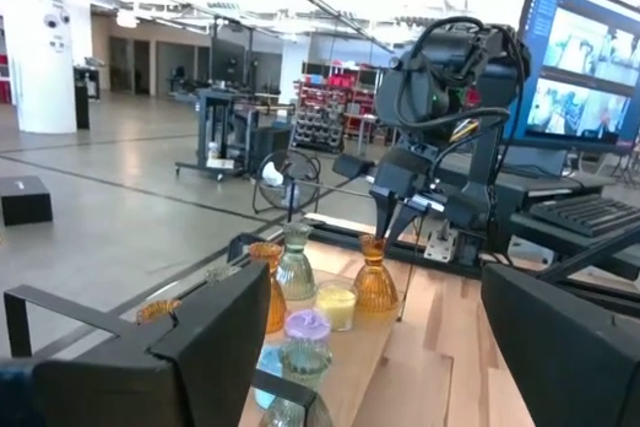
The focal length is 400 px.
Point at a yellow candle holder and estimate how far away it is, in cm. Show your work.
Position in the image: (335, 300)
Endpoints: (315, 302), (354, 307)
Size in pixels = sqrt((354 - 315)**2 + (307 - 302)**2) = 39 px
Actual size ~ 4.5 cm
Depth = focal length * actual size / size in pixels = 400 * 4.5 / 39 = 46.2 cm
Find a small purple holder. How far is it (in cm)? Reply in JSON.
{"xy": [308, 326], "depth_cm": 37.2}
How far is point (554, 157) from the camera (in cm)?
97.9
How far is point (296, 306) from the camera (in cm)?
47.4
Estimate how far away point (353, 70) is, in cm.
345.8
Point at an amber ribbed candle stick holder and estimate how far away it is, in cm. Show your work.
Position in the image: (264, 250)
Endpoints: (263, 242), (281, 328)
Size in pixels = sqrt((281 - 263)**2 + (328 - 242)**2) = 88 px
Actual size ~ 9.7 cm
Depth = focal length * actual size / size in pixels = 400 * 9.7 / 88 = 44.1 cm
